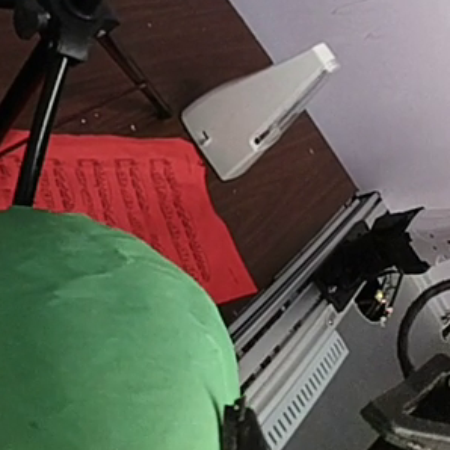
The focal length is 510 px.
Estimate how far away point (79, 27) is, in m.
0.293
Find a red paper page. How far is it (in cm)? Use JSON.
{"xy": [139, 186], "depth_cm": 55.3}
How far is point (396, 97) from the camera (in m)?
0.847
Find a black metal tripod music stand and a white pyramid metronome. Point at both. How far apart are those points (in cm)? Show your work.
Black metal tripod music stand: pixel (70, 17), depth ≈ 29.1 cm
White pyramid metronome: pixel (234, 123), depth ≈ 61.5 cm
Difference across the image ≈ 11.7 cm
Depth difference = 61.5 − 29.1 = 32.4 cm
Straight-line distance = √(difference across the image² + depth difference²) = √(11.7² + 32.4²) = 34.4 cm
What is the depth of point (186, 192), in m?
0.594
